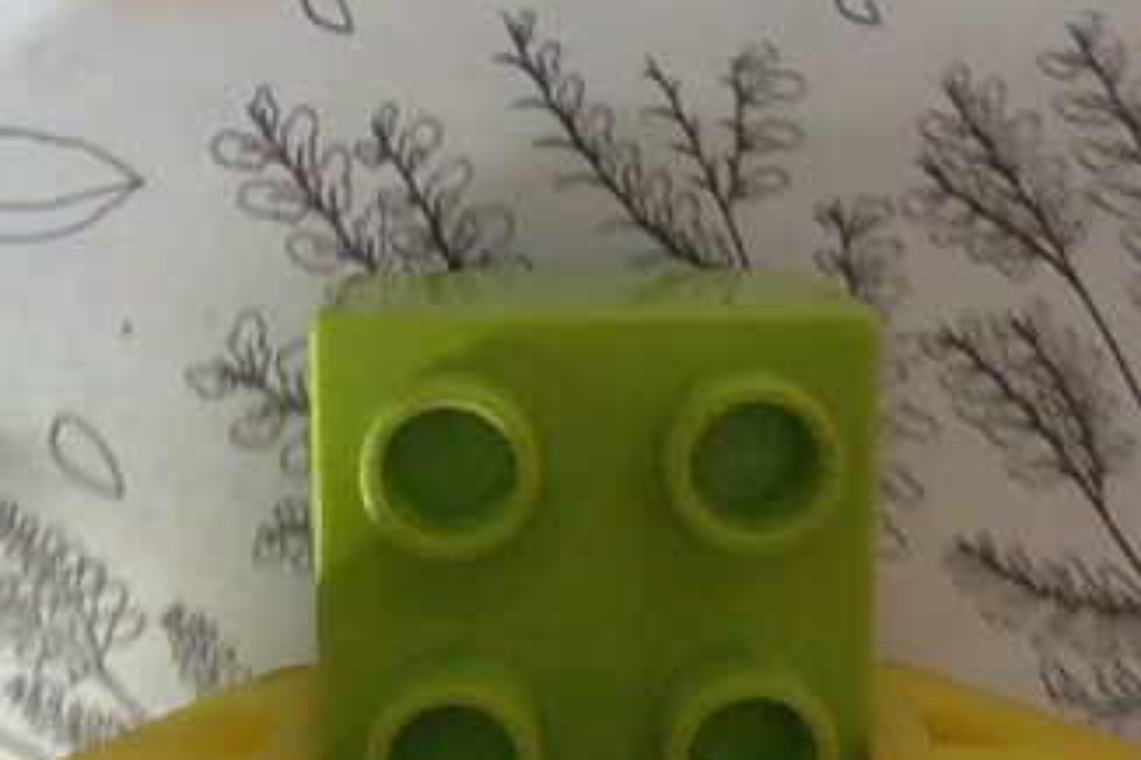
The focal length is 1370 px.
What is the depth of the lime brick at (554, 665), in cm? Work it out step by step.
Actual size ≈ 3.1 cm
Edge pixels: (323, 665), (869, 665)
Apparent size = 869 − 323 = 546 px
Depth = focal length × actual size ÷ apparent size = 1370 × 3.1 ÷ 546 = 7.8 cm
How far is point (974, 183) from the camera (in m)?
0.10
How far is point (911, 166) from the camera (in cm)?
9.9
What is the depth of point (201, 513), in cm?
9.9
